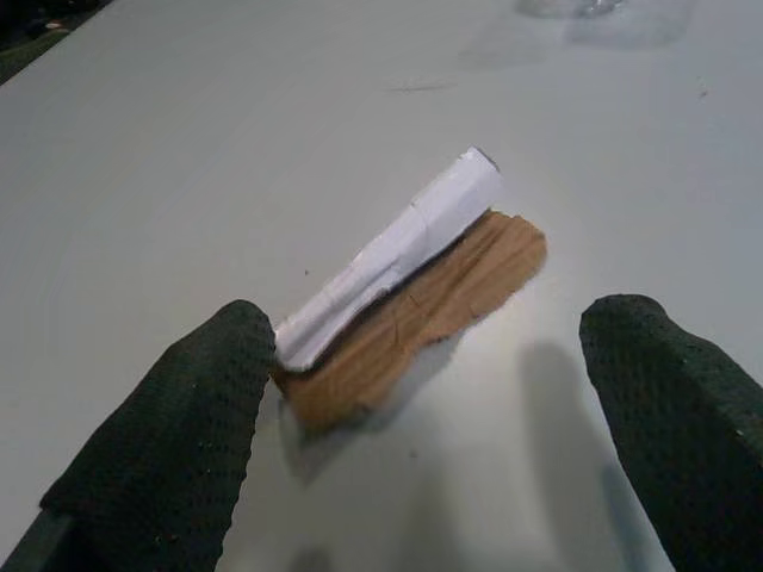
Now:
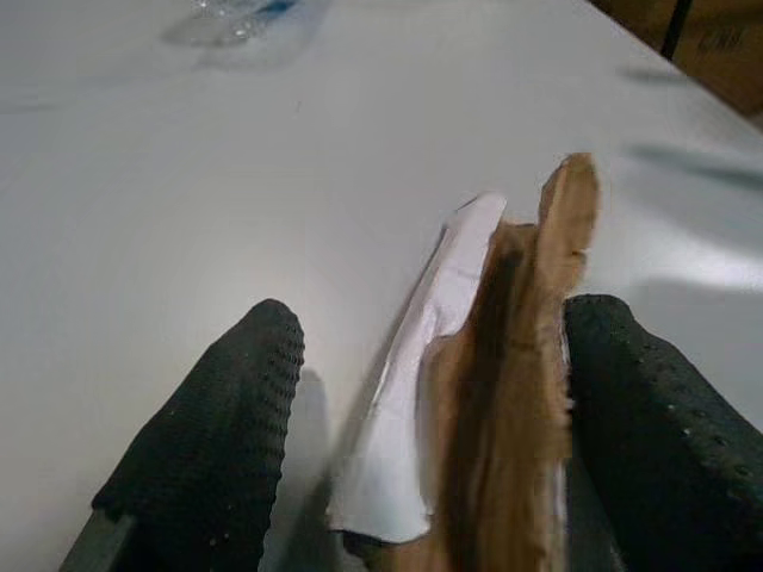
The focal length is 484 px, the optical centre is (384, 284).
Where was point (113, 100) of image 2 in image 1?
[488, 79]
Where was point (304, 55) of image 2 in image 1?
[688, 28]
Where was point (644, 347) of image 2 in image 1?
on the gripper
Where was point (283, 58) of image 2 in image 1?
[662, 33]
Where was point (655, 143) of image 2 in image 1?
out of view
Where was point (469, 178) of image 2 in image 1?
out of view
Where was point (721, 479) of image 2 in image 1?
on the gripper
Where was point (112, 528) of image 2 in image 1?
on the gripper
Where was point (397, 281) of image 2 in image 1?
out of view
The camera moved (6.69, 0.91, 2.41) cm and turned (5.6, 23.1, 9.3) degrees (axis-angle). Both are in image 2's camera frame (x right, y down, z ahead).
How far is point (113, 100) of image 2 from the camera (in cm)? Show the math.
Same point in image 1: (488, 79)
Lens distortion: small
Without the rotation = (488, 79) rotated by (-5.6, -23.1, -9.3) degrees = (261, 134)
Parallax in x = 261 − 113 = 148 px
Pixels from centre = 261 − 384 = -123 px
Depth = (focal length × move right − pixels from centre × move ahead) ÷ parallax = (484 × 6.69 − (-123) × 2.41) ÷ 148 = (3237.96 − (-296.43)) ÷ 148 = 3534.39 ÷ 148 = 23.9 cm
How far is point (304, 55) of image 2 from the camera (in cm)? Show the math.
Same point in image 1: (688, 28)
Lens distortion: small
Without the rotation = (688, 28) rotated by (-5.6, -23.1, -9.3) degrees = (422, 90)
Parallax in x = 422 − 304 = 118 px
Pixels from centre = 422 − 384 = 38 px
Depth = (focal length × move right − pixels from centre × move ahead) ÷ parallax = (484 × 6.69 − 38 × 2.41) ÷ 118 = (3237.96 − 91.58) ÷ 118 = 3146.38 ÷ 118 = 26.7 cm
